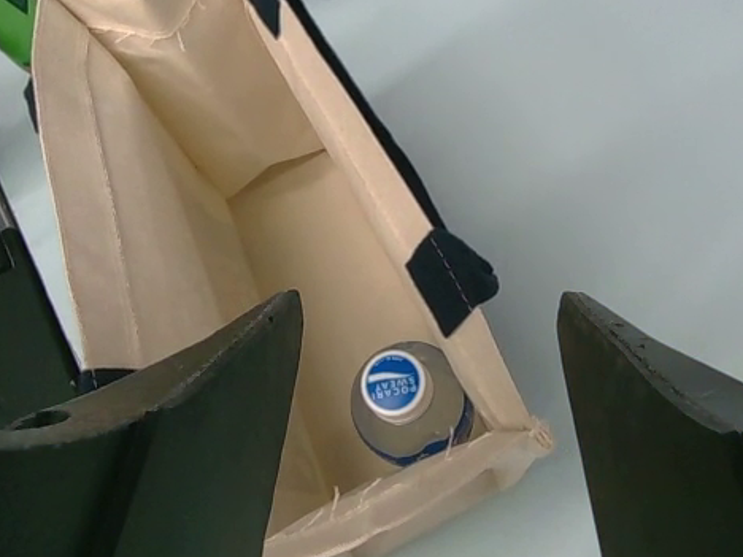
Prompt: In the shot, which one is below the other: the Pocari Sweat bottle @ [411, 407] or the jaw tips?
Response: The Pocari Sweat bottle @ [411, 407] appears below the jaw tips in the shot.

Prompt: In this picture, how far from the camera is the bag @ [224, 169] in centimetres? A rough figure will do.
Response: Looks like 50 cm.

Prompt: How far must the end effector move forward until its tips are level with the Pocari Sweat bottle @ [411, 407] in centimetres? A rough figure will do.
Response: I'd say 3 cm.

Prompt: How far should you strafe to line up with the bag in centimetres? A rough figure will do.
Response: It comes to 17 cm to the left.

